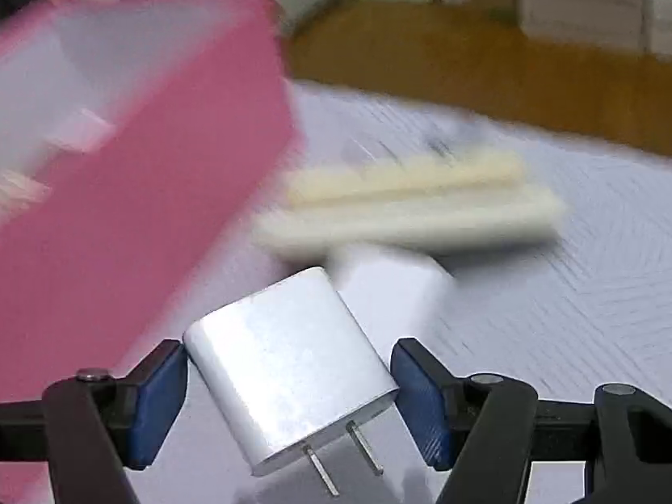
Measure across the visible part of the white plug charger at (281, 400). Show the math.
Physical span ≈ 3.6 cm
Edges: (230, 428), (375, 351)
Apparent span = sqrt((375 - 230)^2 + (428 - 351)^2) = 164 px
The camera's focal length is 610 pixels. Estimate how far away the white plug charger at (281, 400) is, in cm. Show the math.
Depth = focal length * physical span / apparent span = 610 * 3.6 / 164 = 13.4 cm
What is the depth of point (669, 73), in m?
1.598
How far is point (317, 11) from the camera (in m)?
2.464
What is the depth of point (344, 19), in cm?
234.7
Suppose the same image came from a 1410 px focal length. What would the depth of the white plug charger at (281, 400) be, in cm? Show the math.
Depth = focal length * physical span / apparent span = 1410 * 3.6 / 164 = 31.0 cm
